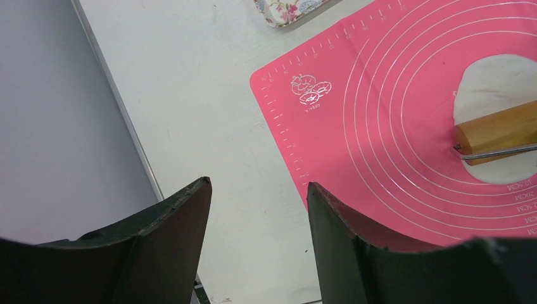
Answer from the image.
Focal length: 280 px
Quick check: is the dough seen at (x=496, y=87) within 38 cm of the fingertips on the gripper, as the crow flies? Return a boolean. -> True
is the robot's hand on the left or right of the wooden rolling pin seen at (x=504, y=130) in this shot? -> Left
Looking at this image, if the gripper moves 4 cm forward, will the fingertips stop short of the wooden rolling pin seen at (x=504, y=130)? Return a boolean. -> True
